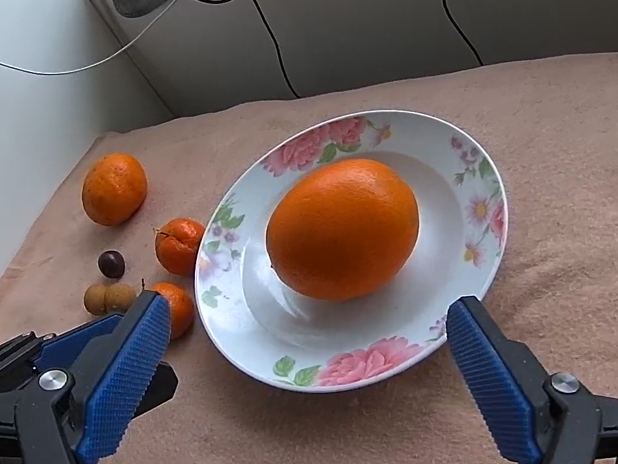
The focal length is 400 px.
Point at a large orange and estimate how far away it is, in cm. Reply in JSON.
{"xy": [344, 228], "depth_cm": 17.1}
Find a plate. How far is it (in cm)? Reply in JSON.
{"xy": [297, 343], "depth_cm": 19.4}
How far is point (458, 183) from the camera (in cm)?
20.9
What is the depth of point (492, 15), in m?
0.377
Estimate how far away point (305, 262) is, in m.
0.177
